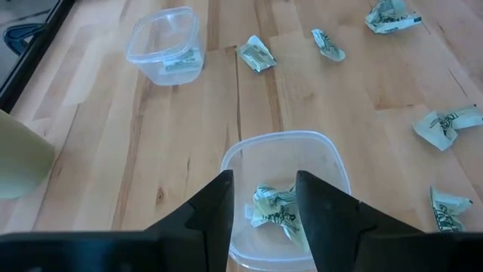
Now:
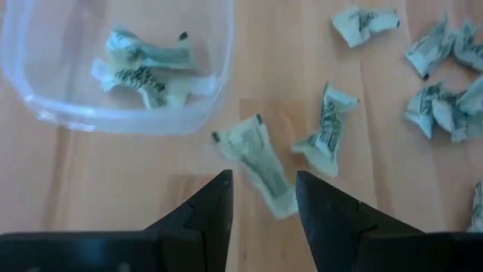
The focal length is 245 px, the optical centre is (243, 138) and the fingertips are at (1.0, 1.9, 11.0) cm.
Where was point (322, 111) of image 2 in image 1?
[436, 215]
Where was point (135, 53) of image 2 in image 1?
[274, 200]
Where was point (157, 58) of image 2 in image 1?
[288, 200]
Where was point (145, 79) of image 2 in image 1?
[282, 215]
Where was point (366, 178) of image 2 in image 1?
out of view
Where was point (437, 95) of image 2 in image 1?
out of view
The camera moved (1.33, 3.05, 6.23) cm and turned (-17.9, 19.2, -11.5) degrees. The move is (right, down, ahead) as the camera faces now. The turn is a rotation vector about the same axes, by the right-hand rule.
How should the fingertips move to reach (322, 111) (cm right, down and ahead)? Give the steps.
In image 1: (436, 215)
Lens distortion: small
Without the rotation = (436, 215) rotated by (17.9, -19.2, 11.5) degrees = (313, 152)
Parallax in y = 152 - 111 = 41 px
Pixels from centre = 152 - 138 = 14 px
Depth = (focal length * move down - pixels from centre * move ahead) / parallax = (245 * 3.05 - 14 * 6.23) / 41 = (747.25 - 87.22) / 41 = 660.03 / 41 = 16.1 cm
Right of the camera = (x - centre x) * depth / focal length = (322 - 243) * 16.1 / 245 = 5.2 cm
Down from the camera = (y - centre y) * depth / focal length = (111 - 138) * 16.1 / 245 = -1.8 cm
From the fingertips = (right, down, depth) - fingertips = (5.2, -1.8, 16.1) - (1.0, 1.9, 11.0) = (4.2, -3.7, 5.1) cm
If I closed now, would that point be between the fingertips? no
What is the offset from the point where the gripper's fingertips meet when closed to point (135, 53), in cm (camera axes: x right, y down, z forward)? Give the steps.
In image 1: (274, 200)
Lens distortion: small
Without the rotation = (274, 200) rotated by (17.9, -19.2, 11.5) degrees = (186, 119)
Parallax in y = 119 - 53 = 66 px
Pixels from centre = 119 - 138 = -19 px
Depth = (focal length * move down - pixels from centre * move ahead) / parallax = (245 * 3.05 - (-19) * 6.23) / 66 = (747.25 - (-118.37)) / 66 = 865.62 / 66 = 13.1 cm
Right of the camera = (x - centre x) * depth / focal length = (135 - 243) * 13.1 / 245 = -5.8 cm
Down from the camera = (y - centre y) * depth / focal length = (53 - 138) * 13.1 / 245 = -4.5 cm
From the fingertips = (right, down, depth) - fingertips = (-5.8, -4.5, 13.1) - (1.0, 1.9, 11.0) = (-6.8, -6.4, 2.1) cm
If I closed now, would that point be between the fingertips? no
